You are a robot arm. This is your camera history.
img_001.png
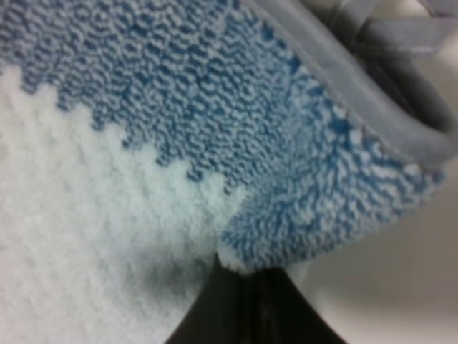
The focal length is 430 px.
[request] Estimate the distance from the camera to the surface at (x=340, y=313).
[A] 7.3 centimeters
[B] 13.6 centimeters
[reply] [B]
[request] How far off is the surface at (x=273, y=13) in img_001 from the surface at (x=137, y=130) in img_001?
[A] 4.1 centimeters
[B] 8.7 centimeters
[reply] [A]
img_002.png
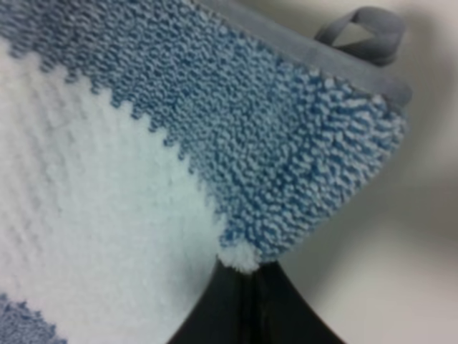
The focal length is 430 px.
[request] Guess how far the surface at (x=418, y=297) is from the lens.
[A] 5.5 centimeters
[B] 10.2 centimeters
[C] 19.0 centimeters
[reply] [C]
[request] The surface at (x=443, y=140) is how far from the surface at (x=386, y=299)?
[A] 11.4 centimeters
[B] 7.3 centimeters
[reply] [B]
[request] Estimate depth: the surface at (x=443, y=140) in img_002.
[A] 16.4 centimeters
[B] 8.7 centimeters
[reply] [A]
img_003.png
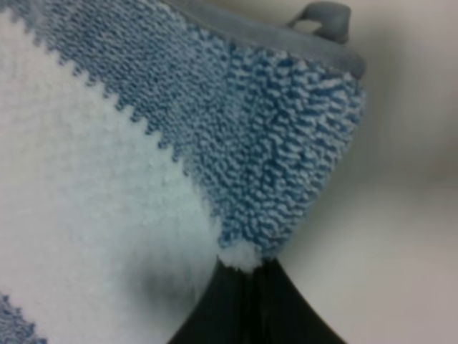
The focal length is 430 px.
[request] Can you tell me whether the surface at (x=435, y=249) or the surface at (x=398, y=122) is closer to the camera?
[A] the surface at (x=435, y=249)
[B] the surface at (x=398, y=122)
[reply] [B]
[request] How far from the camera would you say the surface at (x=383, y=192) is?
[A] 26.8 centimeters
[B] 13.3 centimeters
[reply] [A]
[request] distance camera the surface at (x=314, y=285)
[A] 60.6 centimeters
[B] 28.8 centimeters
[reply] [B]
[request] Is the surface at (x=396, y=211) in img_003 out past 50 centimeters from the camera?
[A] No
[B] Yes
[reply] [A]
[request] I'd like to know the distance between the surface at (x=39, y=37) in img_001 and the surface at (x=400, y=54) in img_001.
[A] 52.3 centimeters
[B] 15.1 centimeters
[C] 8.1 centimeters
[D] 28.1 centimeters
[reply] [C]
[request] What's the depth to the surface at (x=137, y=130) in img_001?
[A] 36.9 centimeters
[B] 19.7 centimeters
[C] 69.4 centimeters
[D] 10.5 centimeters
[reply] [D]
